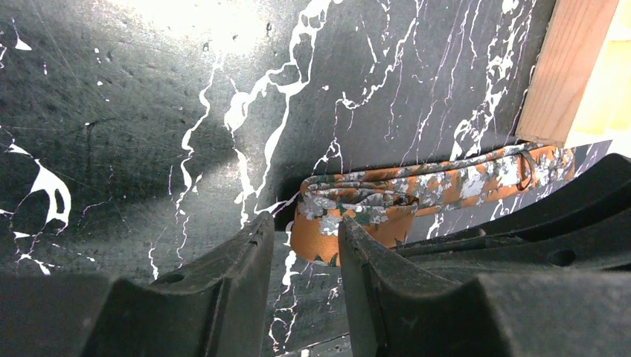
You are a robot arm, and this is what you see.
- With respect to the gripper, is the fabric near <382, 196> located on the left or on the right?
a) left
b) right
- b
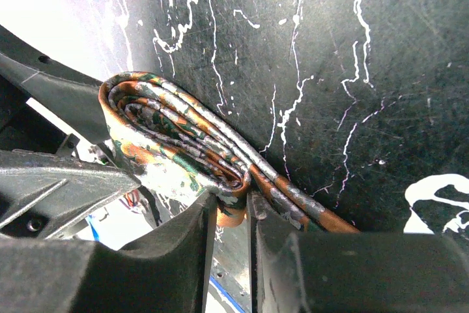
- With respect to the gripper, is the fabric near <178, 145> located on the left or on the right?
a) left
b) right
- a
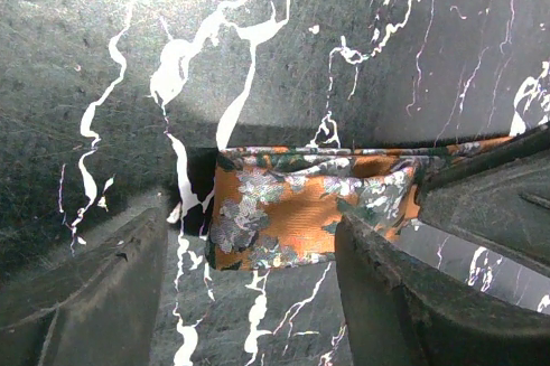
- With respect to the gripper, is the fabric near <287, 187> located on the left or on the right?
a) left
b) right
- b
